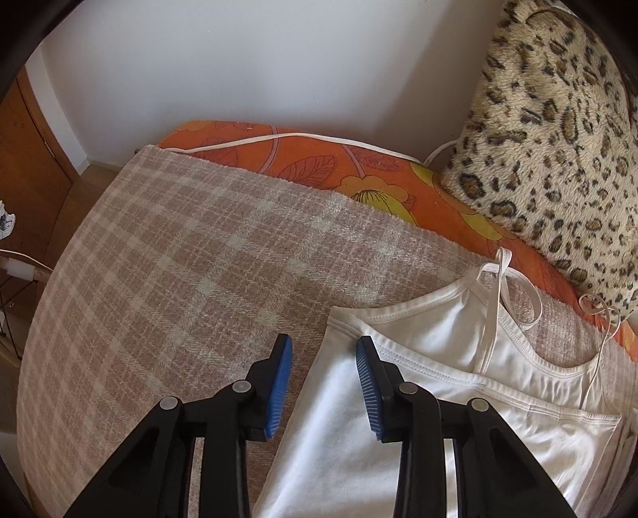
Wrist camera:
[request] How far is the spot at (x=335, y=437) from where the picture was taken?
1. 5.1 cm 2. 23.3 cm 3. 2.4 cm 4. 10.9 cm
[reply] 4
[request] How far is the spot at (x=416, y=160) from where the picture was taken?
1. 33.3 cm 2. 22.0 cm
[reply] 2
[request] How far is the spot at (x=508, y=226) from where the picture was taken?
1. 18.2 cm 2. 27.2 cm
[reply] 1
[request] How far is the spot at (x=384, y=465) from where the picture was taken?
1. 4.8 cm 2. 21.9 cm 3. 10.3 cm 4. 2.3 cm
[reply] 3
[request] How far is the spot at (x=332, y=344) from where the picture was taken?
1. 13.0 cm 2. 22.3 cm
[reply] 1
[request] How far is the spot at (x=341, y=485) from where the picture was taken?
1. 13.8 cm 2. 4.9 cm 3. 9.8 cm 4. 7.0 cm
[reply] 3
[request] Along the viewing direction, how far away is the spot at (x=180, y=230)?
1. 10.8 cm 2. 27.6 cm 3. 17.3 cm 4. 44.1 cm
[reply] 3
